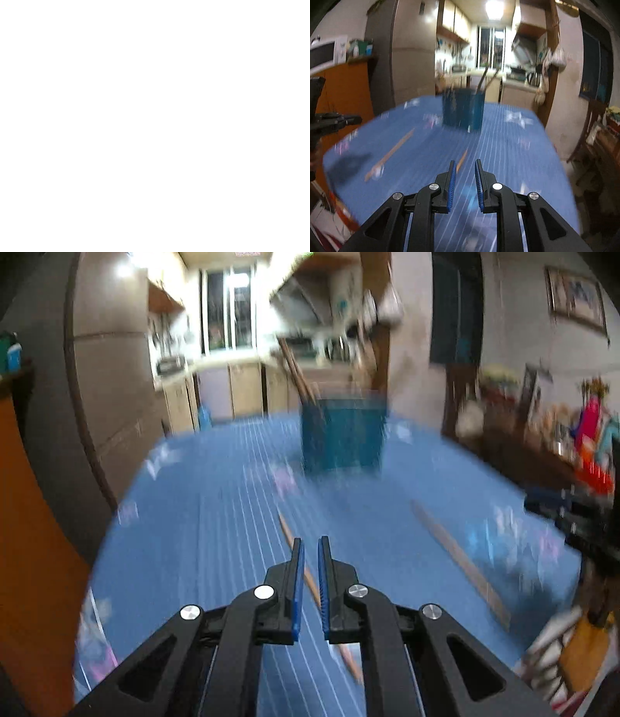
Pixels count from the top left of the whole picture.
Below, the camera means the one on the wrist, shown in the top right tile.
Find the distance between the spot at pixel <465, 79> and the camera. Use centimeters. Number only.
254.7
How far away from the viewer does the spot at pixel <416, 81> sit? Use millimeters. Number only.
998
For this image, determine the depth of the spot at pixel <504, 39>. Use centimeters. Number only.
264.4
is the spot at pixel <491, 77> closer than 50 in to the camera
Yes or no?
No.
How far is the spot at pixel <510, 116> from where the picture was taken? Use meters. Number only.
0.561
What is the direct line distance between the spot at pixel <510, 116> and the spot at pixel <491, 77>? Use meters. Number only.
2.436
